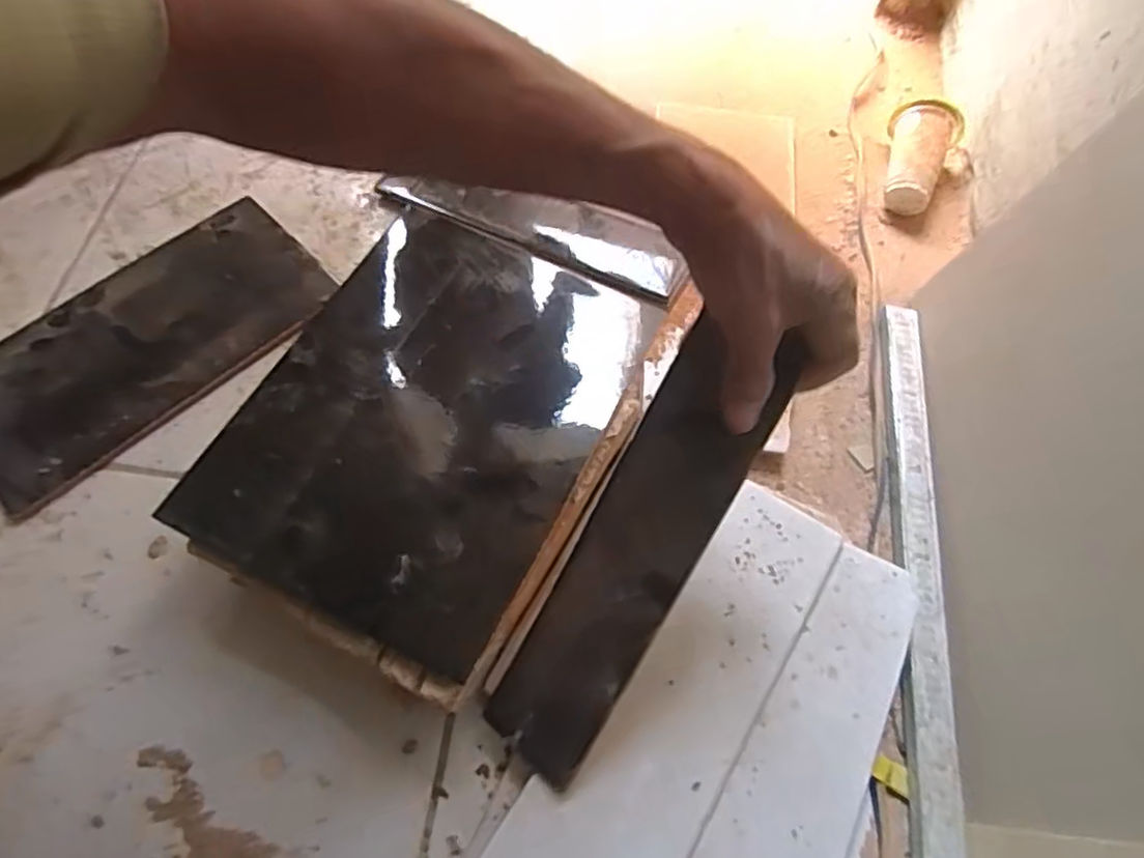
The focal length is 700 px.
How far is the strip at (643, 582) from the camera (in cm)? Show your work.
Edge pixels: (792, 332), (546, 783)
Physical size: about 30.0 cm
Apparent size = sqrt((792 - 546)^2 + (783 - 332)^2) = 514 px
Depth = focal length * physical size / apparent size = 700 * 30.0 / 514 = 40.9 cm
